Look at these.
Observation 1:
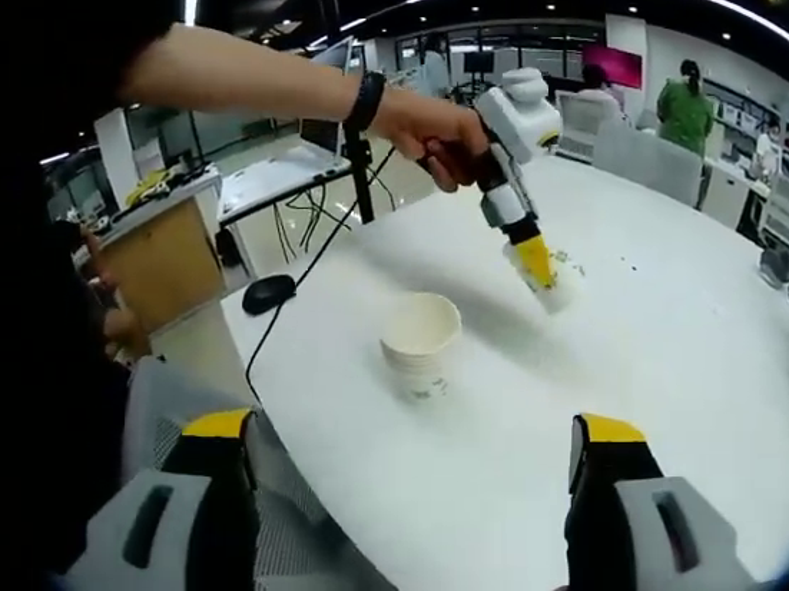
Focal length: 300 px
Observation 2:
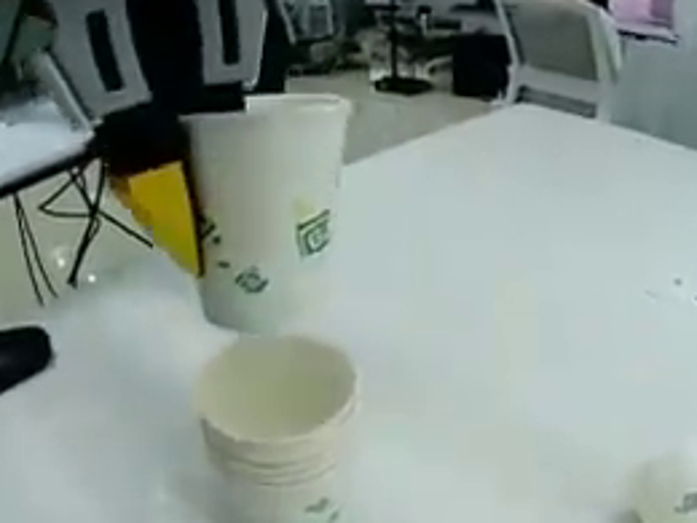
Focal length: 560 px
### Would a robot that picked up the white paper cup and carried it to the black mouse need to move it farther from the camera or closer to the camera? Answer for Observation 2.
farther

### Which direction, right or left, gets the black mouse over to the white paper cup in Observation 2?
right

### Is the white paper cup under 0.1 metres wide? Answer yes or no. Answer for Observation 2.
yes

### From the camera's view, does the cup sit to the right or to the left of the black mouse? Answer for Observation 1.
right

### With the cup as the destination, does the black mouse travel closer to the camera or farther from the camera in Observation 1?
closer

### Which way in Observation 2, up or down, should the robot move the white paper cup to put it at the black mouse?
down

